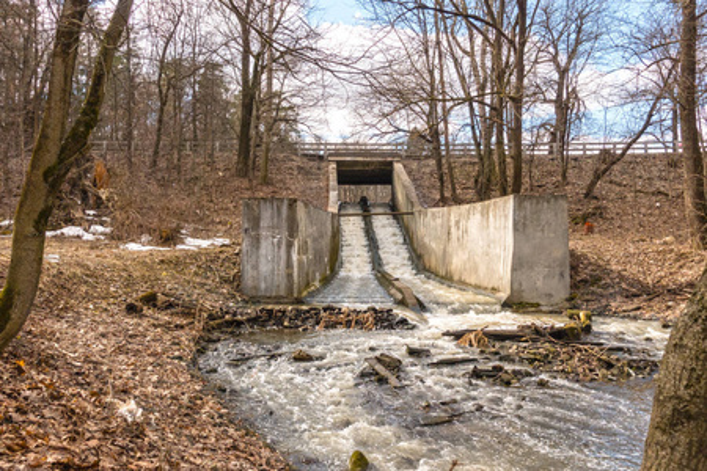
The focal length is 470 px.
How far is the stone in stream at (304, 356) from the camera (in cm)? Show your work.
Edges: (292, 356), (314, 357)
True span ≈ 30.4 cm
Span in pixels = sqrt((314 - 292)^2 + (357 - 356)^2) = 22 px
Depth = focal length * true span / span in pixels = 470 * 30.4 / 22 = 649.5 cm
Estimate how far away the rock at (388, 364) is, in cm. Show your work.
Edges: (375, 355), (400, 370)
True span ≈ 38.4 cm
Span in pixels = sqrt((400 - 375)^2 + (370 - 355)^2) = 29 px
Depth = focal length * true span / span in pixels = 470 * 38.4 / 29 = 622.3 cm
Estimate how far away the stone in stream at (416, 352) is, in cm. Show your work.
Edges: (405, 350), (430, 353)
True span ≈ 36.5 cm
Span in pixels = sqrt((430 - 405)^2 + (353 - 350)^2) = 25 px
Depth = focal length * true span / span in pixels = 470 * 36.5 / 25 = 686.2 cm
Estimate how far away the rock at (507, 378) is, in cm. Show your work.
Edges: (497, 376), (517, 382)
True span ≈ 25.0 cm
Span in pixels = sqrt((517 - 497)^2 + (382 - 376)^2) = 21 px
Depth = focal length * true span / span in pixels = 470 * 25.0 / 21 = 559.5 cm
